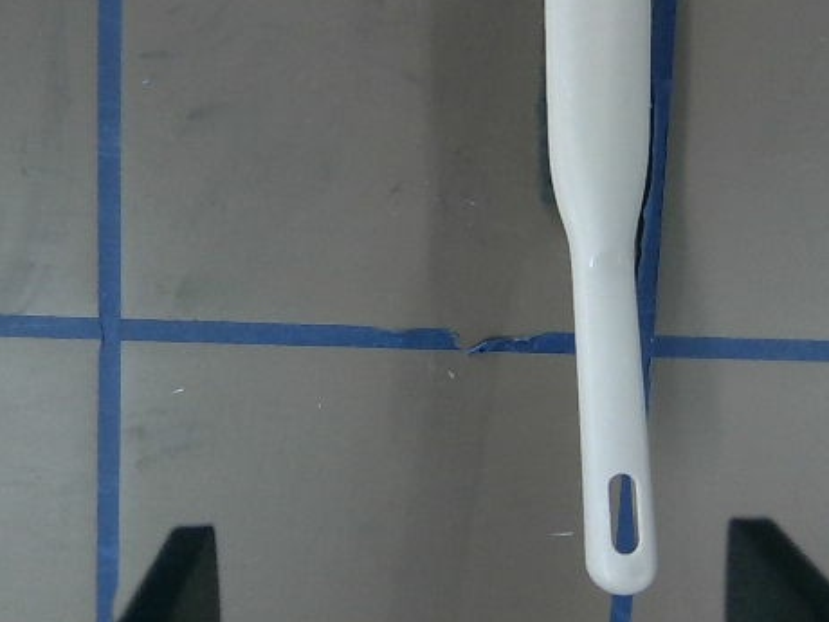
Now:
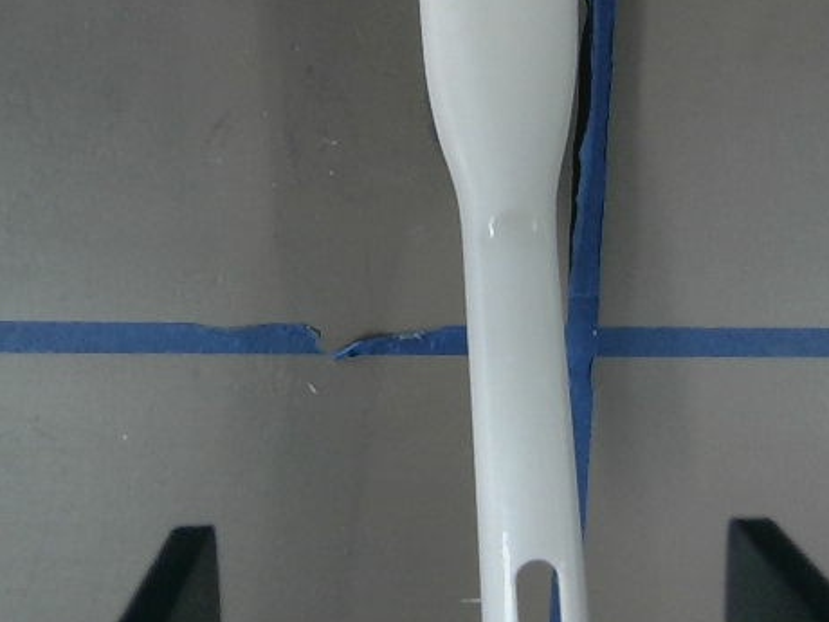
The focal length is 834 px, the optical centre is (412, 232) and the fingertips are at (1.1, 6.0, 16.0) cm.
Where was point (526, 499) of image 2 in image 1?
[616, 435]
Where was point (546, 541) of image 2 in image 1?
[629, 462]
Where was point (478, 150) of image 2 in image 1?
[584, 208]
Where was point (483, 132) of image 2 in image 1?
[589, 200]
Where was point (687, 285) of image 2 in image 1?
[718, 307]
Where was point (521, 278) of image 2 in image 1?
[613, 296]
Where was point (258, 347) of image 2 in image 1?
[415, 344]
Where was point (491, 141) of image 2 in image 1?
[594, 206]
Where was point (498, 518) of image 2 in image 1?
[596, 446]
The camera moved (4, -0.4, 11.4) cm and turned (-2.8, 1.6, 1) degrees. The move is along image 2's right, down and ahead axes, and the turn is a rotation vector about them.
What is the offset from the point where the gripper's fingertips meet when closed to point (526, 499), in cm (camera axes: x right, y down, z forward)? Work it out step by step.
In image 1: (616, 435)
Lens distortion: small
Corrected for the turn = (616, 435) rotated by (2.8, -1.6, -1) degrees = (593, 388)
Shift in y = 388 - 499 = -111 px
Pixels from centre = 388 - 232 = 156 px
Depth = (focal length * move down - pixels from centre * move ahead) / shift = (834 * (-0.4) - 156 * 11.4) / (-111) = (-333.6 - 1778.4) / (-111) = -2112 / (-111) = 19.0 cm
Right of the camera = (x - centre x) * depth / focal length = (526 - 412) * 19.0 / 834 = 2.6 cm
Down from the camera = (y - centre y) * depth / focal length = (499 - 232) * 19.0 / 834 = 6.1 cm
Offset = (right, down, depth) - fingertips = (2.6, 6.1, 19.0) - (1.1, 6.0, 16.0) = (1.5, 0.1, 3.0) cm
Would the fingertips close on that exact spot? no
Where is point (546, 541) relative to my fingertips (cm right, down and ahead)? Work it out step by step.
In image 1: (629, 462)
Lens distortion: small
Corrected for the turn = (629, 462) rotated by (2.8, -1.6, -1) degrees = (605, 414)
Shift in y = 414 - 541 = -127 px
Pixels from centre = 414 - 232 = 182 px
Depth = (focal length * move down - pixels from centre * move ahead) / shift = (834 * (-0.4) - 182 * 11.4) / (-127) = (-333.6 - 2074.8) / (-127) = -2408.4 / (-127) = 19.0 cm
Right of the camera = (x - centre x) * depth / focal length = (546 - 412) * 19.0 / 834 = 3.1 cm
Down from the camera = (y - centre y) * depth / focal length = (541 - 232) * 19.0 / 834 = 7.0 cm
Offset = (right, down, depth) - fingertips = (3.1, 7.0, 19.0) - (1.1, 6.0, 16.0) = (2.0, 1.0, 3.0) cm
Would the fingertips close on that exact spot? no
